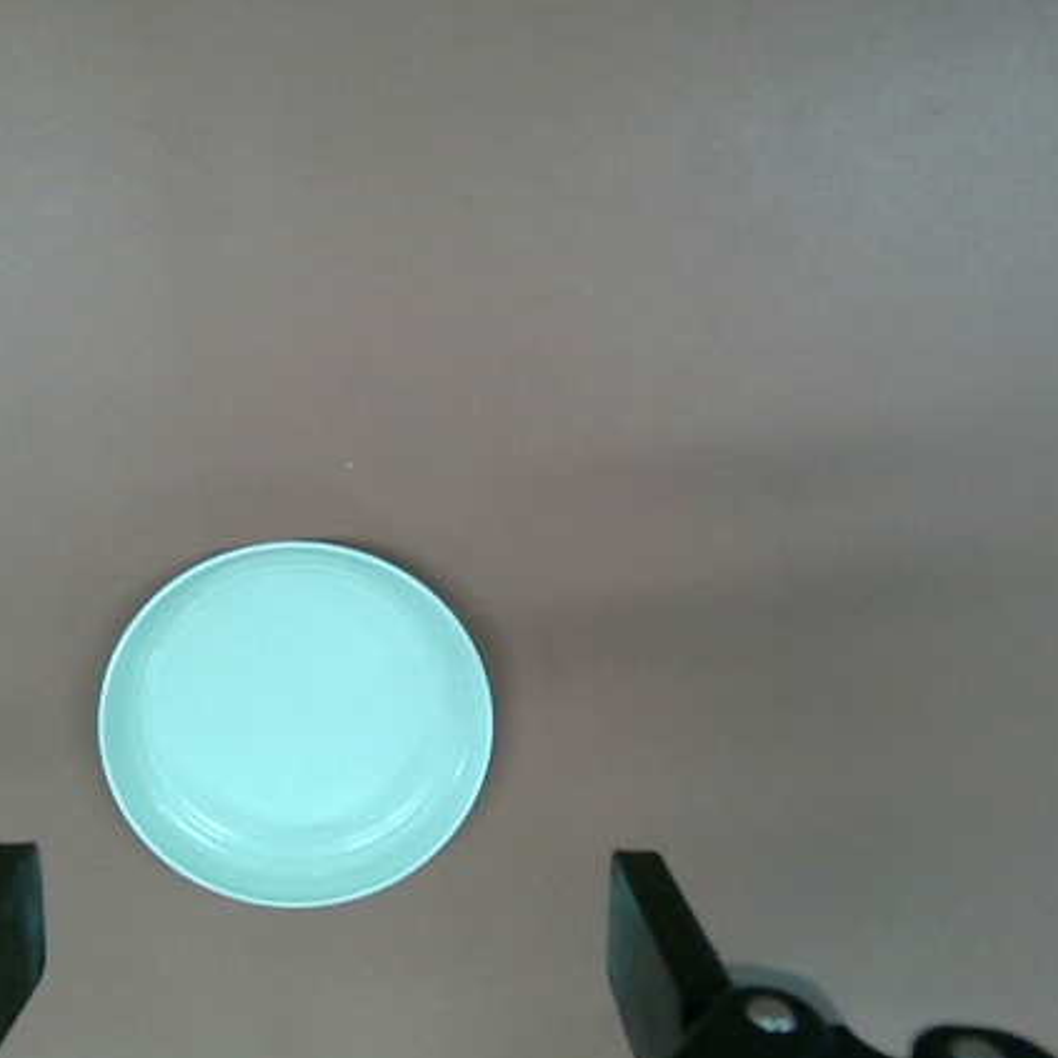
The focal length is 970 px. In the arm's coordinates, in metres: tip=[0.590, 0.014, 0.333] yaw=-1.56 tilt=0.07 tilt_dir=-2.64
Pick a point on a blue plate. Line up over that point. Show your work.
Blue plate: at (296, 709)
Spot straight below the gripper: (350, 523)
Offset right in the image ≈ -0.030 m
Offset up in the image ≈ -0.098 m
Image right, in the arm's axes = (cos(yaw), sin(yaw)) = (cos(-1.56), sin(-1.56)) = (0.011, -1.000)
Image up, in the arm's axes = (-sin(yaw), cos(yaw)) = (1.000, 0.011)
Move = offset right * image right + offset up * image up = -0.030 * (0.011, -1.000) + (-0.098) * (1.000, 0.011) = (-0.098, 0.029) m
New position = tip + move = (0.590, 0.014) + (-0.098, 0.029) = (0.492, 0.043) m
Length of the move = sqrt((-0.098)^2 + 0.029^2) = 0.102 m
Already lined up (within 0.02 m)? 0.102 >= 0.02, so no
